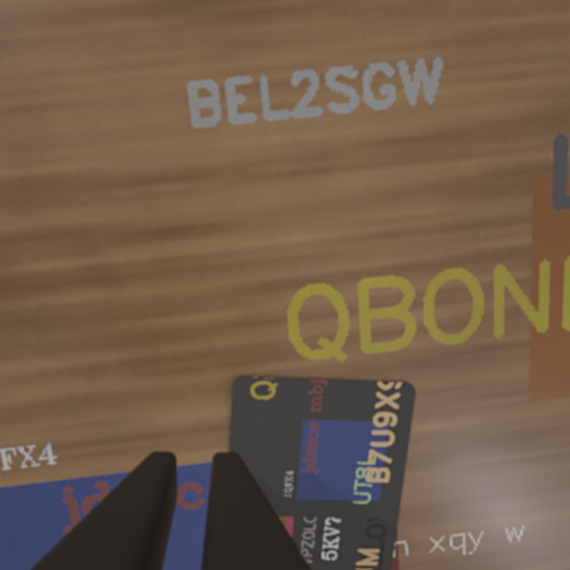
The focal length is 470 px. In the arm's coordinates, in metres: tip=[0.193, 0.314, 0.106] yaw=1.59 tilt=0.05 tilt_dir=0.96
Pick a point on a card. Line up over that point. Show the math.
Card: pixel (328, 461)
Spot straight below the gripper: (198, 425)
Gap right in the image ≈ 0.039 m
Gap up in the image ≈ -0.012 m
Image right, in the arm's axes = (cos(yaw), sin(yaw)) = (cos(1.59), sin(1.59)) = (-0.019, 1.000)
Image up, in the arm's axes = (-sin(yaw), cos(yaw)) = (-1.000, -0.019)
Move = gap right × image right + gap up × image up = 0.039 × (-0.019, 1.000) + (-0.012) × (-1.000, -0.019) = (0.011, 0.039) m
New position = tip + move = (0.193, 0.314) + (0.011, 0.039) = (0.204, 0.353) m
Distance to move = √(0.011² + 0.039²) = 0.041 m
Lined up before moving (within 0.02 m)? 0.041 ≥ 0.02, so no
